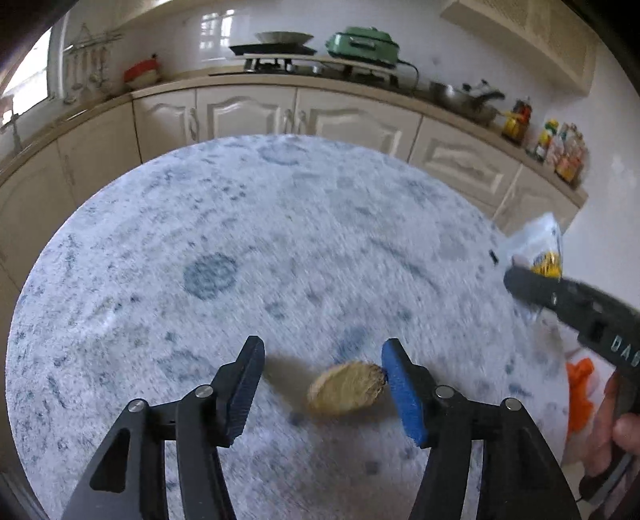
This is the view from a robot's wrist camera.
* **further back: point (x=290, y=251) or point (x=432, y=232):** point (x=432, y=232)
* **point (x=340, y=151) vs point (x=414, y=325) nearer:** point (x=414, y=325)
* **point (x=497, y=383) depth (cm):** 14
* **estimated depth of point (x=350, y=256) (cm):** 21
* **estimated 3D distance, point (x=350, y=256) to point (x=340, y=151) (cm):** 25
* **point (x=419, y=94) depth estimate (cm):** 82
